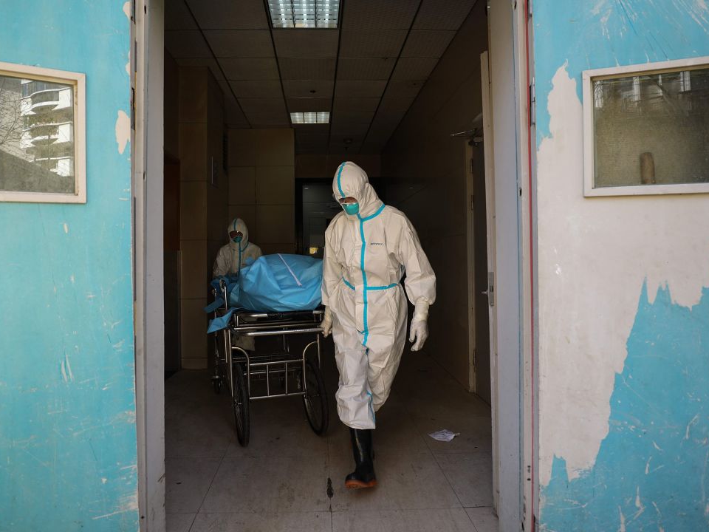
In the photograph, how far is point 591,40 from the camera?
1.48m

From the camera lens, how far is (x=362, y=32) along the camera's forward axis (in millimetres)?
3655

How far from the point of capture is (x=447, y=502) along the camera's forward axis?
204 cm

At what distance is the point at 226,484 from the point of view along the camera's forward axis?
2.13 metres

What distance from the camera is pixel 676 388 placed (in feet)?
4.79

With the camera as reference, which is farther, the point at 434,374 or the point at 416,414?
the point at 434,374

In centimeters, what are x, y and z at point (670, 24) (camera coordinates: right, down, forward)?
(100, -77, 147)

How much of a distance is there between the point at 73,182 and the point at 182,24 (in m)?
2.68

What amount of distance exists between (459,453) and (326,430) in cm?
80

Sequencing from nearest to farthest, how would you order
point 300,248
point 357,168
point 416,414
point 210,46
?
1. point 357,168
2. point 416,414
3. point 210,46
4. point 300,248

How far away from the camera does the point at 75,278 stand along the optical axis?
1366mm

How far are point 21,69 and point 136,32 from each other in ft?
1.27

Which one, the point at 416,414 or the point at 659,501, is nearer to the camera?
the point at 659,501

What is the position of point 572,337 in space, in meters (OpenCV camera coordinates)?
(0.71, 0.23, 1.50)

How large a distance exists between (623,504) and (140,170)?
1.96m

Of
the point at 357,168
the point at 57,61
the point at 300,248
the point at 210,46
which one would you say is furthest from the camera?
the point at 300,248

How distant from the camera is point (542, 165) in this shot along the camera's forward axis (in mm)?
1492

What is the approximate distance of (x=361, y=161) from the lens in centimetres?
820

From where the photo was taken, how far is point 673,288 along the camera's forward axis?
4.80 ft

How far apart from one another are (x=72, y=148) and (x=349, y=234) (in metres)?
1.27

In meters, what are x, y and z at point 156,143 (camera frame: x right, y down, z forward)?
(-0.78, -0.48, 1.67)

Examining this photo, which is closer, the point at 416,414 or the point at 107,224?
the point at 107,224

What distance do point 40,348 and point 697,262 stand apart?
209 centimetres
